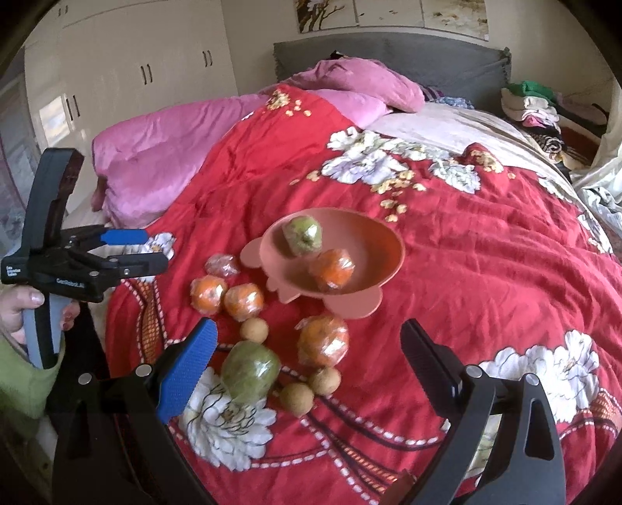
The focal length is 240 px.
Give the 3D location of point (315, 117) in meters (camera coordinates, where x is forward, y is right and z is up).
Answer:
(0.491, 0.017, 0.323)

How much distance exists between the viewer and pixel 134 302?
0.254 meters

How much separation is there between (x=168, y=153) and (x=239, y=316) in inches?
15.96

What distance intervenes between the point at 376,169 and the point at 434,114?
88.5cm

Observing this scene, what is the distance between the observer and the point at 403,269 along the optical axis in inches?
9.02

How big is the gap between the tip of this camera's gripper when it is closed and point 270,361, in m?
0.068

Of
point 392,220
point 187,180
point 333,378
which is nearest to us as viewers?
point 333,378

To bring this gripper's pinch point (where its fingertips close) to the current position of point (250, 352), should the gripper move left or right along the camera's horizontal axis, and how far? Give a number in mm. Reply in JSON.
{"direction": "left", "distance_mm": 46}

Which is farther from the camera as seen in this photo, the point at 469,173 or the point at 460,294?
the point at 469,173

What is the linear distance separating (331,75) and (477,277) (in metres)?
0.907

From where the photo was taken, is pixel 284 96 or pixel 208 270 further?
pixel 284 96

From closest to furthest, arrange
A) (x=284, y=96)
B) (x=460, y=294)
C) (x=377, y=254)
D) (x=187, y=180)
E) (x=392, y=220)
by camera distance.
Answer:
(x=460, y=294), (x=377, y=254), (x=392, y=220), (x=187, y=180), (x=284, y=96)

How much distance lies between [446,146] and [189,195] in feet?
2.168

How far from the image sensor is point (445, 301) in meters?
0.186

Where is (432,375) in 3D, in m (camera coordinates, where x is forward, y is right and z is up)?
(0.072, 0.046, -0.044)

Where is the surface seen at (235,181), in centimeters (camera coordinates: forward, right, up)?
(44.3, -14.4, 14.9)

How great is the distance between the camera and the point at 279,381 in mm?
177

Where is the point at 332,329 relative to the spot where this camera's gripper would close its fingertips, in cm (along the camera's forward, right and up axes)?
(4.6, 1.7, -2.0)

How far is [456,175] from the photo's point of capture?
353 millimetres

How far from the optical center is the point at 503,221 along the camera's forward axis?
10.24 inches

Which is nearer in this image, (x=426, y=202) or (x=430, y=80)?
(x=426, y=202)

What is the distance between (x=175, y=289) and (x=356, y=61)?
41.45 inches

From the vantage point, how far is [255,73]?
2.021m

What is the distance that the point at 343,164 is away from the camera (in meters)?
0.426

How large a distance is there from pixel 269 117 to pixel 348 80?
528mm

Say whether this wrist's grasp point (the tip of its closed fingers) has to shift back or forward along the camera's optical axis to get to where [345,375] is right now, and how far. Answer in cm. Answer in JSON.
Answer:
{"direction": "forward", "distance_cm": 4.0}

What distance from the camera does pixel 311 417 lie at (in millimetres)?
148
